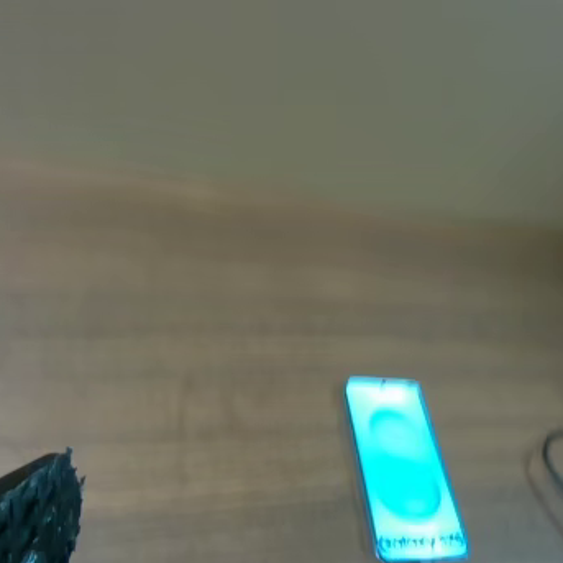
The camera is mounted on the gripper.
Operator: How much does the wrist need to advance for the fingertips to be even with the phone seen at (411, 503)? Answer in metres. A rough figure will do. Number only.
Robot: 0.21
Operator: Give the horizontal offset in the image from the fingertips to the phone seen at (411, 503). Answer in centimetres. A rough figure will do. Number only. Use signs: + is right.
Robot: 5
